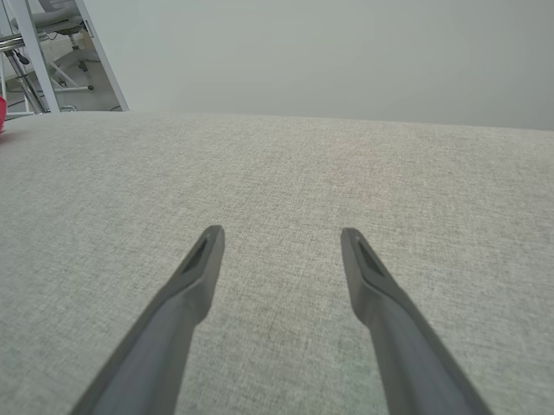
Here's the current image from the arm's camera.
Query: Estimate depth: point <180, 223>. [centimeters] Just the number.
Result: 17.5
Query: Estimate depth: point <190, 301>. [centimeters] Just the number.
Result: 8.0
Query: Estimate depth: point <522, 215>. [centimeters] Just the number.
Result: 15.5
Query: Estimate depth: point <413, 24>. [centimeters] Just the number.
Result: 39.9
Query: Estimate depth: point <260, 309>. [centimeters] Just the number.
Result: 12.6
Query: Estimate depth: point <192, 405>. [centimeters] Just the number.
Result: 10.1
